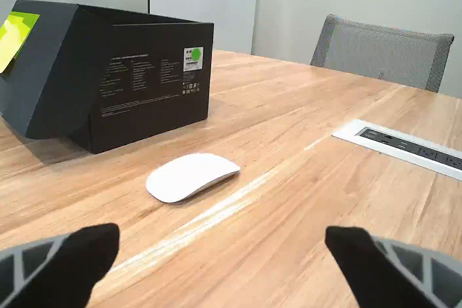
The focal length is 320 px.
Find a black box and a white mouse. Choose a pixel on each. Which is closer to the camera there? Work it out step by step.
Black box: pixel (107, 79), depth ≈ 37.8 cm
White mouse: pixel (194, 172), depth ≈ 34.1 cm
Compare the depths: 34.1 < 37.8
Closer to the camera: white mouse
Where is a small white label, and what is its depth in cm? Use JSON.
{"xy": [194, 52], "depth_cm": 47.0}
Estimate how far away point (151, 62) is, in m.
0.418
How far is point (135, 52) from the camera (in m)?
0.395
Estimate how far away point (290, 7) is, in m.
2.789
